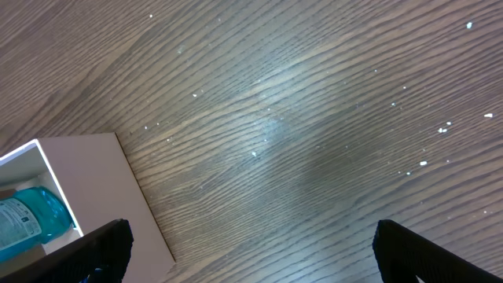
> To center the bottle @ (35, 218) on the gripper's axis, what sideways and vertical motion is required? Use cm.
26.4 centimetres left, 14.5 centimetres down.
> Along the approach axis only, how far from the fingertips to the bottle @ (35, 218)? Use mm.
168 millimetres.
